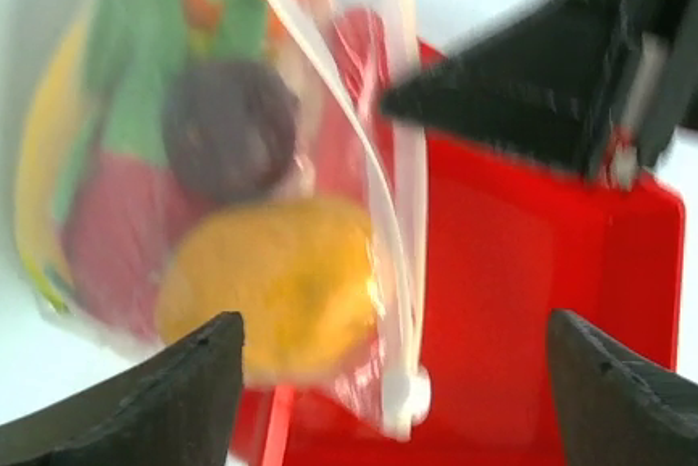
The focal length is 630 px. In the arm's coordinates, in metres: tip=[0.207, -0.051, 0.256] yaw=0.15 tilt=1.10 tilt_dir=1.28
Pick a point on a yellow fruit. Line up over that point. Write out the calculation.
Yellow fruit: pixel (287, 263)
Going straight down, the gripper lands at: (101, 304)
Gap right in the image ≈ 0.014 m
Gap up in the image ≈ 0.016 m
Image right, in the arm's axes = (cos(yaw), sin(yaw)) = (cos(0.15), sin(0.15)) = (0.989, 0.149)
Image up, in the arm's axes = (-sin(yaw), cos(yaw)) = (-0.149, 0.989)
Move = gap right × image right + gap up × image up = 0.014 × (0.989, 0.149) + 0.016 × (-0.149, 0.989) = (0.011, 0.018) m
Target = tip + move = (0.207, -0.051) + (0.011, 0.018) = (0.218, -0.033) m
Distance to move = √(0.011² + 0.018²) = 0.021 m
Lined up before moving (within 0.02 m)? 0.021 ≥ 0.02, so no
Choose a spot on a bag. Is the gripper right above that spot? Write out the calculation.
Bag: pixel (215, 166)
Going straight down, the gripper lands at: (101, 304)
Gap right in the image ≈ -0.001 m
Gap up in the image ≈ 0.053 m
Image right, in the arm's axes = (cos(yaw), sin(yaw)) = (cos(0.15), sin(0.15)) = (0.989, 0.149)
Image up, in the arm's axes = (-sin(yaw), cos(yaw)) = (-0.149, 0.989)
Move = gap right × image right + gap up × image up = -0.001 × (0.989, 0.149) + 0.053 × (-0.149, 0.989) = (-0.009, 0.052) m
Target = tip + move = (0.207, -0.051) + (-0.009, 0.052) = (0.198, 0.001) m
Distance to move = √((-0.009)² + 0.052²) = 0.053 m
Lined up (within 0.02 m)? 0.053 ≥ 0.02, so no
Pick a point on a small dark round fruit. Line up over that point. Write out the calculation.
Small dark round fruit: pixel (229, 113)
Going straight down, the gripper lands at: (101, 304)
Gap right in the image ≈ 0.002 m
Gap up in the image ≈ 0.071 m
Image right, in the arm's axes = (cos(yaw), sin(yaw)) = (cos(0.15), sin(0.15)) = (0.989, 0.149)
Image up, in the arm's axes = (-sin(yaw), cos(yaw)) = (-0.149, 0.989)
Move = gap right × image right + gap up × image up = 0.002 × (0.989, 0.149) + 0.071 × (-0.149, 0.989) = (-0.009, 0.071) m
Target = tip + move = (0.207, -0.051) + (-0.009, 0.071) = (0.198, 0.020) m
Distance to move = √((-0.009)² + 0.071²) = 0.072 m
Lined up before moving (within 0.02 m)? 0.072 ≥ 0.02, so no
